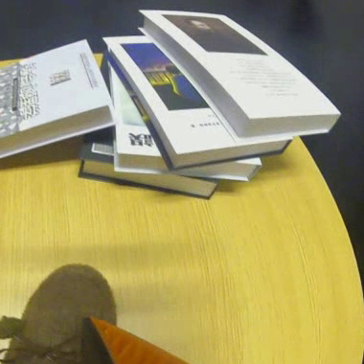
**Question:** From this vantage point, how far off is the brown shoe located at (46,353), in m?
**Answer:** 0.184 m

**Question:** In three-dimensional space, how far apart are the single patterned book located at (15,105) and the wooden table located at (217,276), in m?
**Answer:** 0.331 m

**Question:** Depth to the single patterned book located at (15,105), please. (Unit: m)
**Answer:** 0.332 m

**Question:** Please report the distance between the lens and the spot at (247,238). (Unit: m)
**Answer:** 0.380 m

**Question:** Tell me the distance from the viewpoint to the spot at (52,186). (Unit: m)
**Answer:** 0.354 m

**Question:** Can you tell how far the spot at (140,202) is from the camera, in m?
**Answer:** 0.370 m

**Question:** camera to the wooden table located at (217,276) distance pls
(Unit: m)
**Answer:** 0.342 m

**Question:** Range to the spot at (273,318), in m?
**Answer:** 0.332 m

